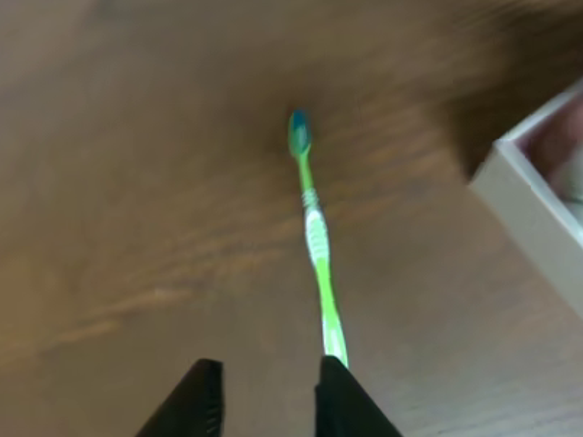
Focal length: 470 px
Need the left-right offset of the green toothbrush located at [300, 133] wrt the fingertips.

Right 3.0 cm.

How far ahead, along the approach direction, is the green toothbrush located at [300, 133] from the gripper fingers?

24.5 cm.

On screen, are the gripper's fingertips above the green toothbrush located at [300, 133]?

No.

